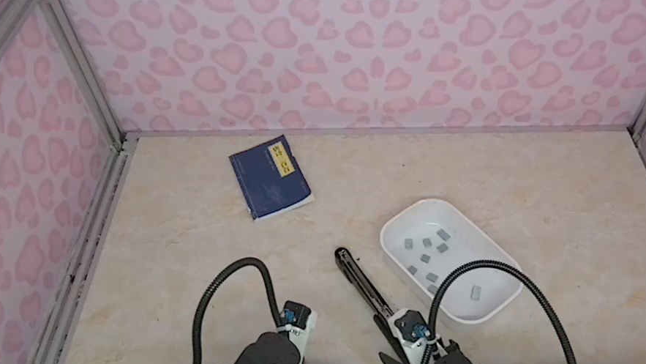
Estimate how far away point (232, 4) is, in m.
1.030
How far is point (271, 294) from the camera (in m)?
0.708
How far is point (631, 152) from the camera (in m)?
1.209
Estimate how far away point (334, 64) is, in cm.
113.6
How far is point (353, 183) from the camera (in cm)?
115.1
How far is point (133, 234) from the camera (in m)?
1.067
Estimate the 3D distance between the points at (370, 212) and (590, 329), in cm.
44.8
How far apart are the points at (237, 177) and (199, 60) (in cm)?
25.2
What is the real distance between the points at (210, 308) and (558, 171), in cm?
83.7
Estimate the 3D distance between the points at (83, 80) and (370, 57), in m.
0.591
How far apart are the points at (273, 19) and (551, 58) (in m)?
0.570
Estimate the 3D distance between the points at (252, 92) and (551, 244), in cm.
68.6
